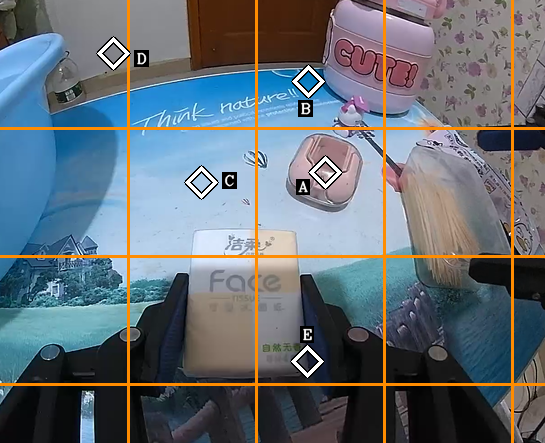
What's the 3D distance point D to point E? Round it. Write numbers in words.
one hundred sixty-two centimetres
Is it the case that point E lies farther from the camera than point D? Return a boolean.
false
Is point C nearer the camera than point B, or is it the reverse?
point C
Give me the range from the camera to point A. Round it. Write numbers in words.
fifteen centimetres
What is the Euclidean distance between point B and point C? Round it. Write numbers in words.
eighteen centimetres
